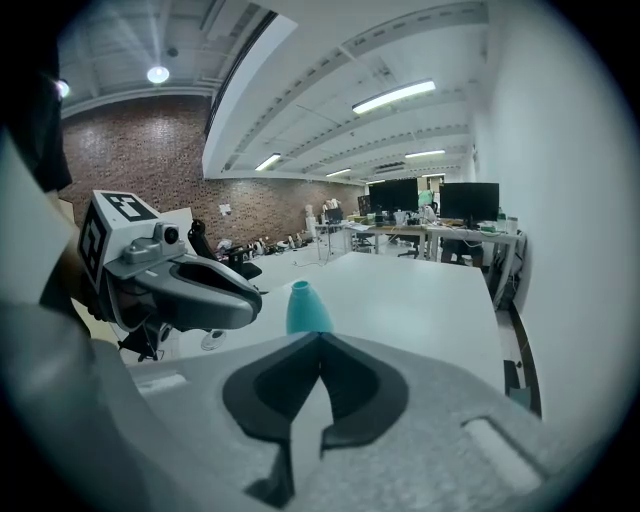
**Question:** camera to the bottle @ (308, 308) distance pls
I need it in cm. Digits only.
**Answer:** 19

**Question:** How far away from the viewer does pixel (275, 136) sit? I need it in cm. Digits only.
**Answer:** 282

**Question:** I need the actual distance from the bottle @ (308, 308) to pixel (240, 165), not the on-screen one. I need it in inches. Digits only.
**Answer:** 210

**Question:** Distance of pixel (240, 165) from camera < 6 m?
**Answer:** Yes.

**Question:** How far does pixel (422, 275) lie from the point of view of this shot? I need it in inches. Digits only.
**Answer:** 19

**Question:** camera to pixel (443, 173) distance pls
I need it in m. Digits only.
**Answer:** 4.40

